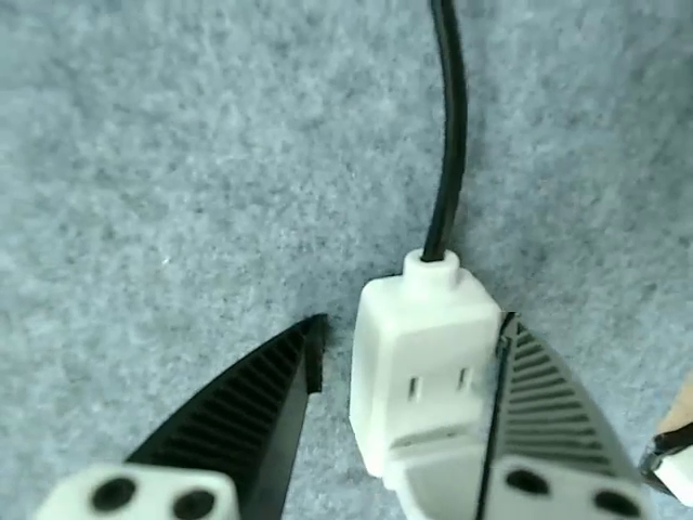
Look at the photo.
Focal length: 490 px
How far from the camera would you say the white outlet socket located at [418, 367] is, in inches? 4.0 inches or so.
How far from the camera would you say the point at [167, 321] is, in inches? 4.1 inches or so.
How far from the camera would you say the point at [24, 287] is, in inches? 3.6 inches or so.
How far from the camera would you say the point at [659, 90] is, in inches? 4.2 inches or so.
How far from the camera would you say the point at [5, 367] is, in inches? 3.9 inches or so.
